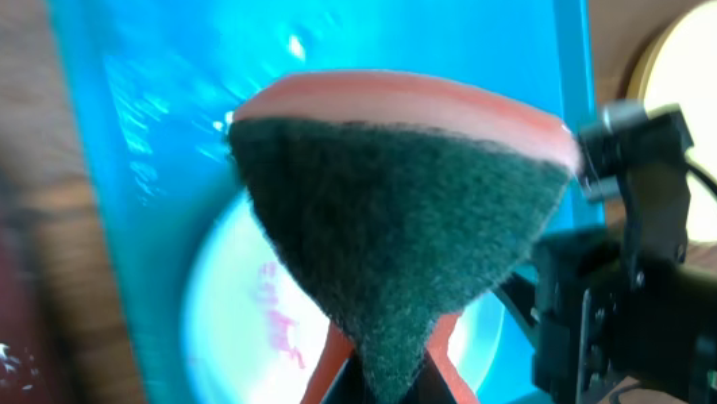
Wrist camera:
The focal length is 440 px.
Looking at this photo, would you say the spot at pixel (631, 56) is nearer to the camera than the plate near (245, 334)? No.
